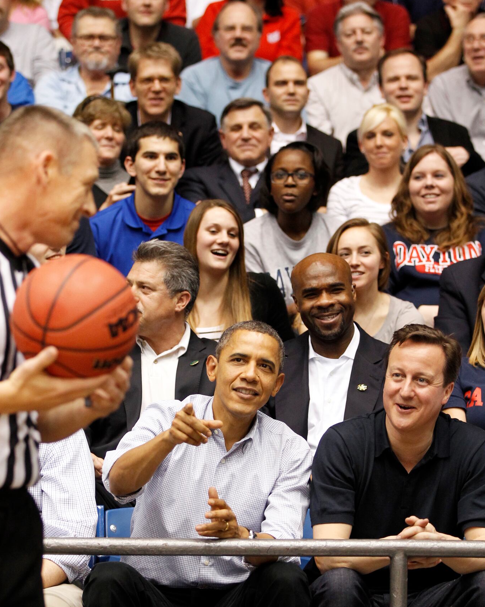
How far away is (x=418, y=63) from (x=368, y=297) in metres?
3.98

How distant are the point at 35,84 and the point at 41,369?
11.8 m

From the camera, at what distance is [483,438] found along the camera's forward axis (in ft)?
24.6

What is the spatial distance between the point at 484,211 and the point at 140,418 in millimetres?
5039

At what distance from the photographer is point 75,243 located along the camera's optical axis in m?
10.7

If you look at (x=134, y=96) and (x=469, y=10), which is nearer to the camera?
(x=134, y=96)

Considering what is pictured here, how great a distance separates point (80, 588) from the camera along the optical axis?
23.5 ft

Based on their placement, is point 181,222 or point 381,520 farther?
point 181,222

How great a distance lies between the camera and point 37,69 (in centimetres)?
1576

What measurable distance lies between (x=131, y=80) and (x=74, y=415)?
8.87m

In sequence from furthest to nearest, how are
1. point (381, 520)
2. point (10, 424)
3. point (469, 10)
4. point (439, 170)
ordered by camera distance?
point (469, 10)
point (439, 170)
point (381, 520)
point (10, 424)

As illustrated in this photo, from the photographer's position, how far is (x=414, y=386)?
730cm

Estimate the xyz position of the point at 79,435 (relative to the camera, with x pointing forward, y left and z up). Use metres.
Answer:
(7.41, 0.62, -0.51)

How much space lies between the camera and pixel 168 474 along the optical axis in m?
7.29

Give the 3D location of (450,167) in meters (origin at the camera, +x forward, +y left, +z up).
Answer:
(11.41, -1.23, 0.80)

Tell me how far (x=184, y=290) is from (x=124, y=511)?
61.1 inches

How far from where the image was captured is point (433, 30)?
16.6 meters

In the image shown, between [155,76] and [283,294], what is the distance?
2.82 m

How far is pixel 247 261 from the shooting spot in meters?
11.5

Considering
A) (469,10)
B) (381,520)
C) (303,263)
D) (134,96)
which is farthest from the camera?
(469,10)

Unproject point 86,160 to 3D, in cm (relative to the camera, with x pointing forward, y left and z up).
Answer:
(464, 37, 34)

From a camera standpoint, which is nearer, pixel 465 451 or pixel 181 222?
pixel 465 451

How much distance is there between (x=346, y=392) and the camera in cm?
890
